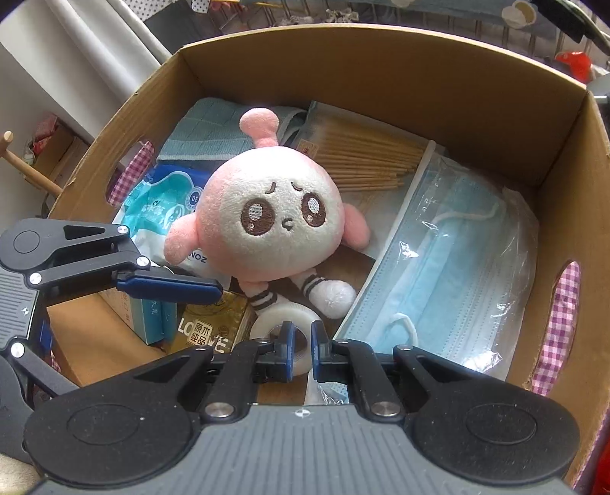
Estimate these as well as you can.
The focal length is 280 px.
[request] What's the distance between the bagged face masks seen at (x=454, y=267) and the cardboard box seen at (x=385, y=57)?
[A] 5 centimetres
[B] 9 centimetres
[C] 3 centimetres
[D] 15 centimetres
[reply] D
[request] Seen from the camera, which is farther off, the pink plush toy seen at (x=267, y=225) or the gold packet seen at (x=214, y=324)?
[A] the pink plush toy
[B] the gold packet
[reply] B
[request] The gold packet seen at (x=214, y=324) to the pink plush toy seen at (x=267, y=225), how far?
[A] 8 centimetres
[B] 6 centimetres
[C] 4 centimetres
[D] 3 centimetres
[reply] A
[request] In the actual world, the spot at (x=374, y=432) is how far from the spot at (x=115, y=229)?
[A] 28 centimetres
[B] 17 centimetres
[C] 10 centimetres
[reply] B
